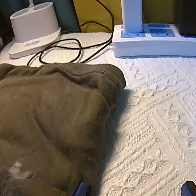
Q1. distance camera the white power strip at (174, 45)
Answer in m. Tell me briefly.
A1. In this image, the depth of the white power strip at (174, 45) is roughly 0.237 meters.

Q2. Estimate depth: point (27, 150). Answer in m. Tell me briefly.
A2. Measured from the camera, point (27, 150) is 0.145 meters away.

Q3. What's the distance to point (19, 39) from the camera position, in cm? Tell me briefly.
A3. Point (19, 39) sits 35.7 centimeters from the camera.

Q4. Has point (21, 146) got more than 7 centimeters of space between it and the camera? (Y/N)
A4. Y

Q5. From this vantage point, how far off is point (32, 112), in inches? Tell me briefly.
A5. From the viewpoint of this photo, point (32, 112) is 7.1 inches away.

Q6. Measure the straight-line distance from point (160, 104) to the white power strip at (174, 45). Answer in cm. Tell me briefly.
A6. Going straight from point (160, 104) to the white power strip at (174, 45) covers 10.7 centimeters.

